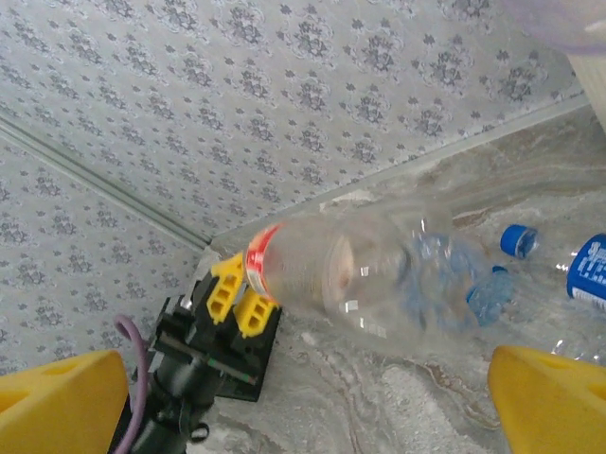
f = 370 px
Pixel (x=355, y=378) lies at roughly 43 cm from the camera.
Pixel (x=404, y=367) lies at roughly 39 cm from the camera.
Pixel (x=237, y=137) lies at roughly 64 cm from the camera.
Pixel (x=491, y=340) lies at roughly 35 cm from the camera.
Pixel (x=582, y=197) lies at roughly 36 cm from the camera.
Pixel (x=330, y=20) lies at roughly 44 cm from the camera.
